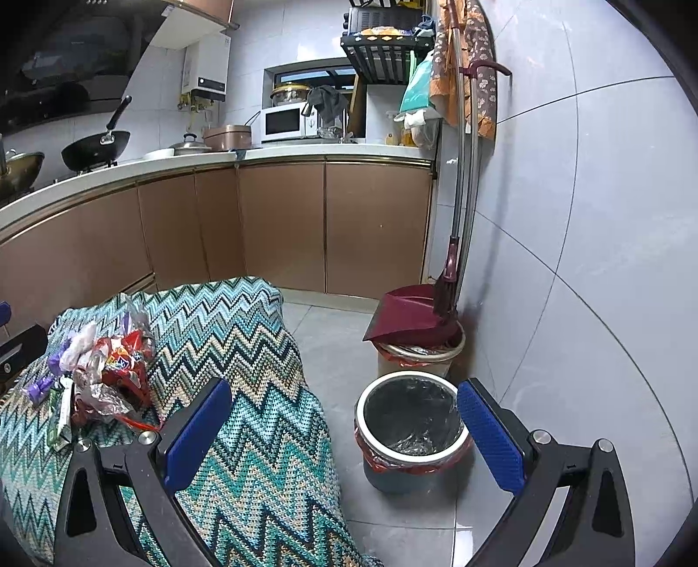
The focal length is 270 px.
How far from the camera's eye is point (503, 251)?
569mm

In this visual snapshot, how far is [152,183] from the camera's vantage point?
65.8 centimetres

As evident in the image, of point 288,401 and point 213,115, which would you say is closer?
point 288,401

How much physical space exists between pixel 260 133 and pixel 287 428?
1839 mm

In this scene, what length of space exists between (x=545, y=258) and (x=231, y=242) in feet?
4.11

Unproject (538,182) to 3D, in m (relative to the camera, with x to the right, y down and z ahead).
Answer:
(0.365, -0.229, 0.370)

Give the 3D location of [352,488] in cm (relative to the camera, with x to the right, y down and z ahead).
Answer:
(2.0, 49.2, 59.2)

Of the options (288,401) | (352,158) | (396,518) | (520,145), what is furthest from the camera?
(352,158)

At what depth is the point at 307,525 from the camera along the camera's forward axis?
0.553ft

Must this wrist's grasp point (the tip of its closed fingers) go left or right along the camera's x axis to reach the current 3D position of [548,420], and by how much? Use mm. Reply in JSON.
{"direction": "right", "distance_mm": 300}

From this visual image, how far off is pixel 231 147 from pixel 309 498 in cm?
170.8

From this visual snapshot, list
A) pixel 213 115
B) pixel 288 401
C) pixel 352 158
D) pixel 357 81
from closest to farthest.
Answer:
pixel 288 401, pixel 352 158, pixel 357 81, pixel 213 115

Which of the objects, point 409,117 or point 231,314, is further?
point 409,117

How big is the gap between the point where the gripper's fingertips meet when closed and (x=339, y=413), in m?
0.77

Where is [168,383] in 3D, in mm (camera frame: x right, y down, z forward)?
(-241, 109, 298)

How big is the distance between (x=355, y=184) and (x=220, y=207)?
612mm

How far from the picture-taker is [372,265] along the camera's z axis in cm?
121.8

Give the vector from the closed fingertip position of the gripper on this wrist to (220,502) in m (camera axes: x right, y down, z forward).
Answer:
(-0.115, 0.147, 0.048)

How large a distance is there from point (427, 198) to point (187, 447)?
3.721 ft

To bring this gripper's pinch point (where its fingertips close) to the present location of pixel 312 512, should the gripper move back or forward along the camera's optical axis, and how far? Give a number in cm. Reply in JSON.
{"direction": "forward", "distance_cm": 5.0}

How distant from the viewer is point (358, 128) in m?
1.38

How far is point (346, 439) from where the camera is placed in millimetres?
738

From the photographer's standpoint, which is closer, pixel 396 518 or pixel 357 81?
pixel 396 518

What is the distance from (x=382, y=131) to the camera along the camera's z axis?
135.4 cm

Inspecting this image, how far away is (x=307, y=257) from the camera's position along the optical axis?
1.27m

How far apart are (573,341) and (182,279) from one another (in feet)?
3.79

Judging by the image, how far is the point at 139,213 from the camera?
0.64 m
